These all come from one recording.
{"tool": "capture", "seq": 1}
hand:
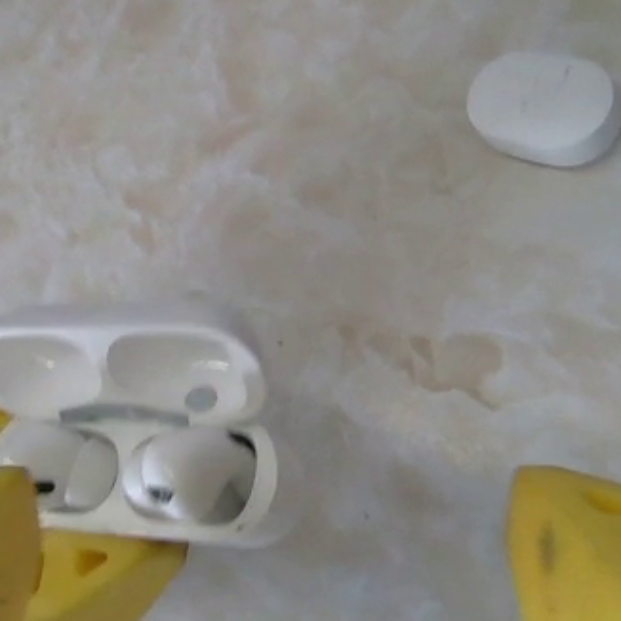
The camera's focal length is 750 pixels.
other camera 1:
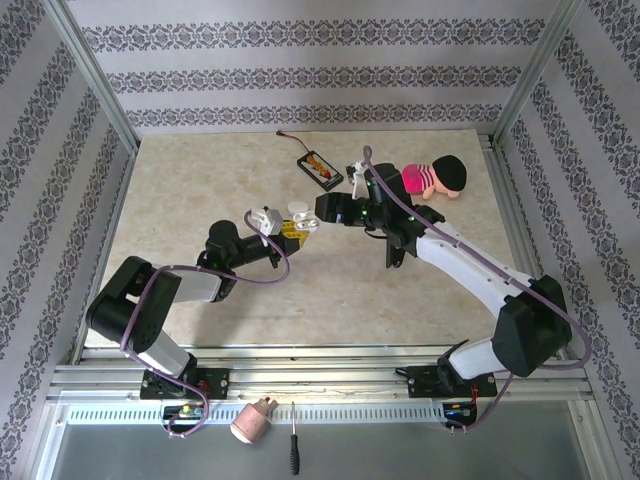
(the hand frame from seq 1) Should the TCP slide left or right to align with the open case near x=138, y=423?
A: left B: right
A
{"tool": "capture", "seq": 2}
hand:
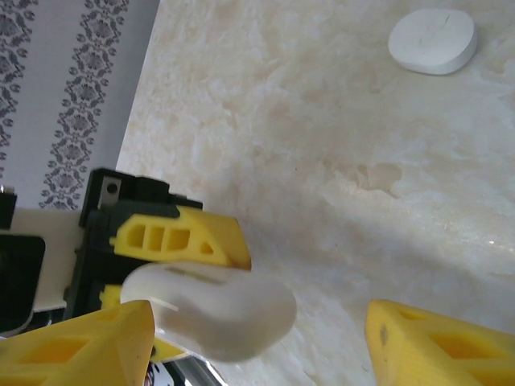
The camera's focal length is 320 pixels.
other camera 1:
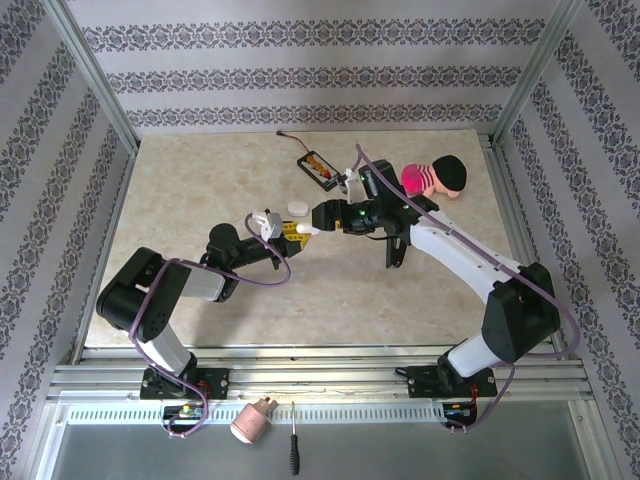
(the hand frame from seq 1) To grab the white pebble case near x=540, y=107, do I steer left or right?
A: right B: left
A
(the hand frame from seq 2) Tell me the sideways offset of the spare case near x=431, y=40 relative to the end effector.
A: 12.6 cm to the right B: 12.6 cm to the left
A
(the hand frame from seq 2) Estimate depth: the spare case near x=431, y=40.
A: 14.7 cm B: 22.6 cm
B
